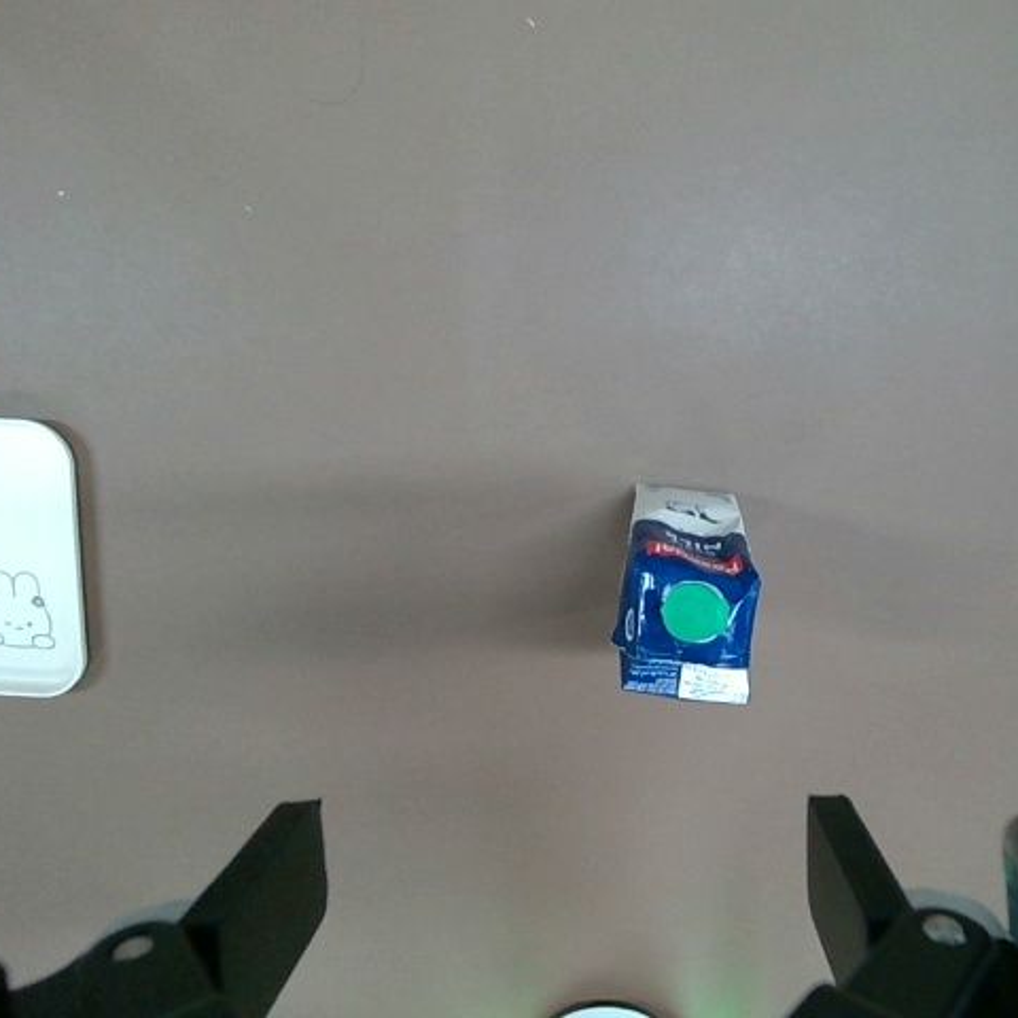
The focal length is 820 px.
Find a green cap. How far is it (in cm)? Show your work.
Position in the image: (696, 613)
Opposite edges: (662, 611), (730, 611)
Span in pixels = 730 - 662 = 68 px
True span ≈ 3.6 cm
Distance from the camera = focal length * true span / span in pixels = 820 * 3.6 / 68 = 43.4 cm
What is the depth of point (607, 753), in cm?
66.2
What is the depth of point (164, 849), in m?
0.684
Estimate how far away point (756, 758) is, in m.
0.661
